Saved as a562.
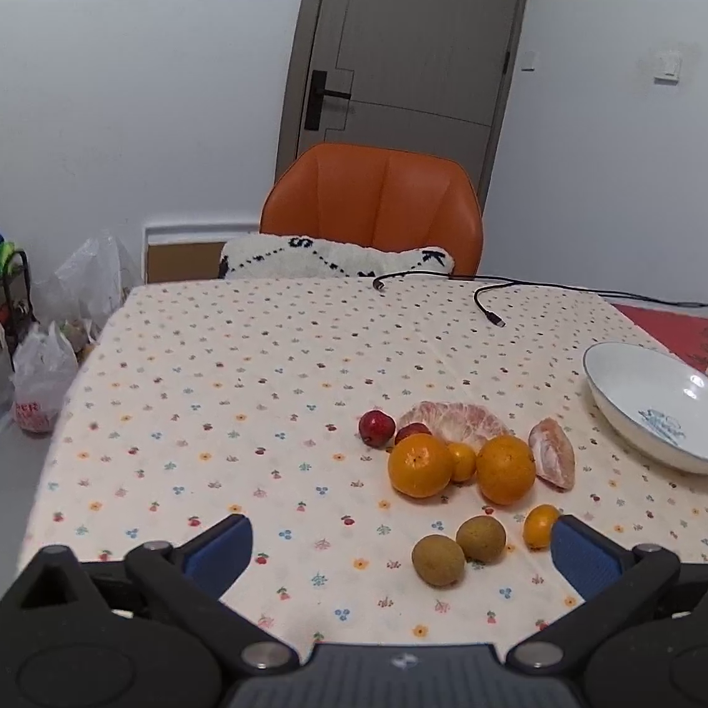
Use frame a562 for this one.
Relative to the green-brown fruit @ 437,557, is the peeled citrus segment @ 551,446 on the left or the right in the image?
right

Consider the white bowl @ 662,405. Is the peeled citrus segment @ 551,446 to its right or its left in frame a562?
left

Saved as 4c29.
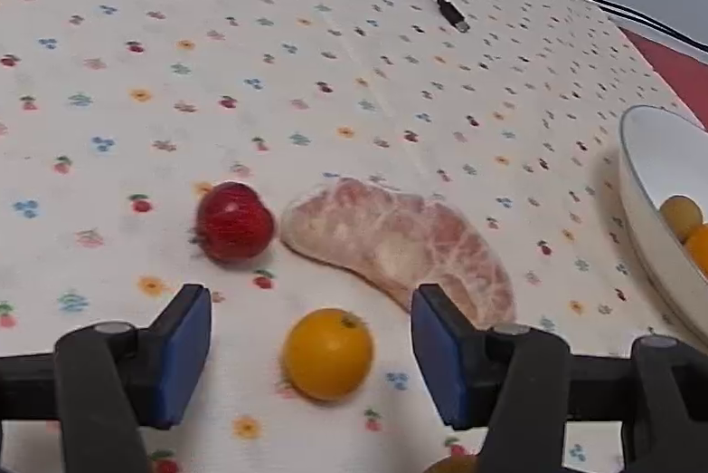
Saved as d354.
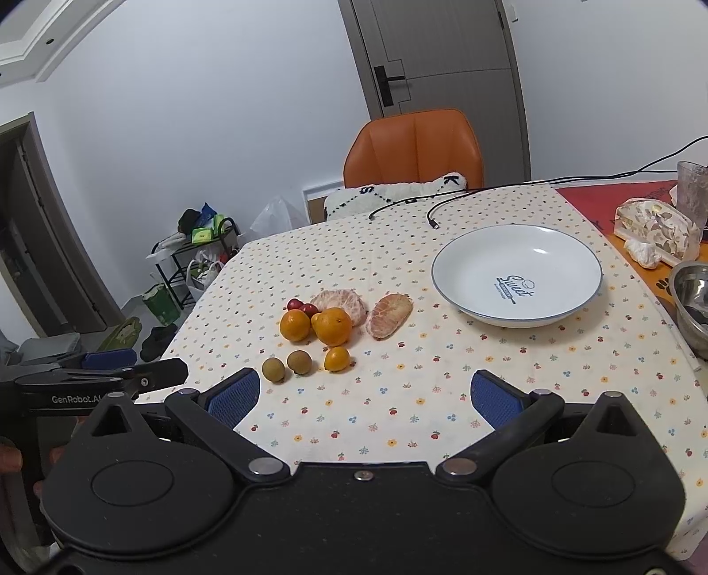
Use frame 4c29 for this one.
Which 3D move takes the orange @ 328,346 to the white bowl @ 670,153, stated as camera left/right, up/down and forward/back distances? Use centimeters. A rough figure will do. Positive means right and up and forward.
[+22, +5, +20]

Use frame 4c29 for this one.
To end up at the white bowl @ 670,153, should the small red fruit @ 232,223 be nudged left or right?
right

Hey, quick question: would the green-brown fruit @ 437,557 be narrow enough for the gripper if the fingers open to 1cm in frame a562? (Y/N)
N

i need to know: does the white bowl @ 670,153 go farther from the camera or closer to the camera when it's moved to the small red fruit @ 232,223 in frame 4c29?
closer

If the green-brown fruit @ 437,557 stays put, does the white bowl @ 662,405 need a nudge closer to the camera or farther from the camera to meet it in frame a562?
closer

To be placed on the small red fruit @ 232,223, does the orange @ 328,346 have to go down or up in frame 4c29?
up

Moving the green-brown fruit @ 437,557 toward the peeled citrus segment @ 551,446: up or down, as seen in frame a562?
up

